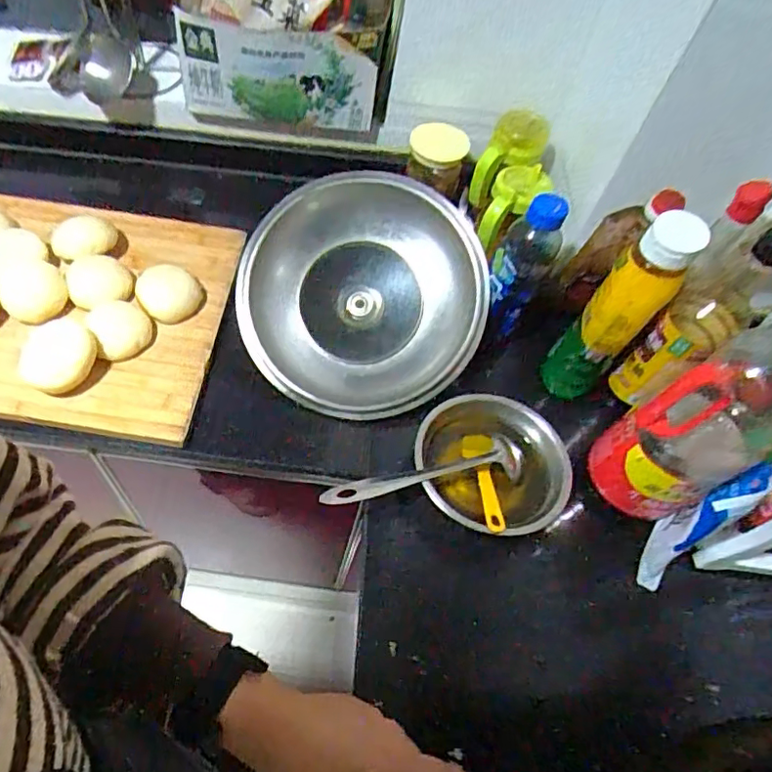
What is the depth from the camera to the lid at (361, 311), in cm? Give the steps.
Opposite edges: (234, 295), (489, 295)
Actual size across the line of sight ≈ 32.1 cm
Size in pixels = 489 - 234 = 255 px
Focal length ≈ 560 px
Depth = focal length × actual size / size in pixels = 560 × 32.1 / 255 = 70.5 cm
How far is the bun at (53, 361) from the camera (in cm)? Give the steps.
Opposite edges: (19, 356), (97, 356)
Actual size across the line of sight ≈ 9.4 cm
Size in pixels = 97 - 19 = 78 px
Depth = focal length × actual size / size in pixels = 560 × 9.4 / 78 = 67.5 cm
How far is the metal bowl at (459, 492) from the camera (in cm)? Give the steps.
Opposite edges: (414, 465), (571, 465)
Actual size across the line of sight ≈ 17.6 cm
Size in pixels = 571 - 414 = 157 px
Depth = focal length × actual size / size in pixels = 560 × 17.6 / 157 = 62.8 cm
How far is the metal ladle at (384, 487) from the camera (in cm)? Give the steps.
Opposite edges: (323, 492), (523, 463)
Actual size across the line of sight ≈ 21.5 cm
Size in pixels = √((523 - 323)² + (492 - 463)²) = 202 px
Depth = focal length × actual size / size in pixels = 560 × 21.5 / 202 = 59.6 cm
